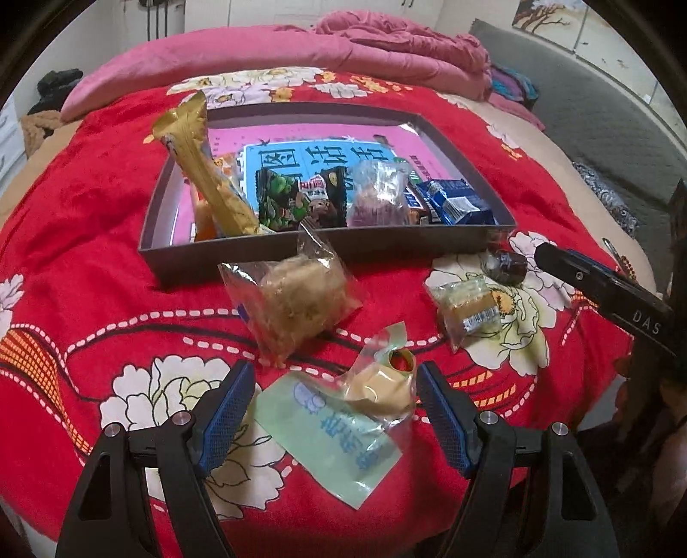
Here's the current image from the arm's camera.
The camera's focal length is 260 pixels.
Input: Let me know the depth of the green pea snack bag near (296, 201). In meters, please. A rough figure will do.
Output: 0.17
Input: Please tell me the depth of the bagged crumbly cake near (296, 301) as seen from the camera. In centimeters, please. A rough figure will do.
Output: 13
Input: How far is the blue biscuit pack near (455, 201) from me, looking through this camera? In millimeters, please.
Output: 203
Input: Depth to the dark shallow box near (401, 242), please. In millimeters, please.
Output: 178
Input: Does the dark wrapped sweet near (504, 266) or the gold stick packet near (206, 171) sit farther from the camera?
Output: dark wrapped sweet
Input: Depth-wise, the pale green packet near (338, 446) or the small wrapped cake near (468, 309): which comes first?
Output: pale green packet
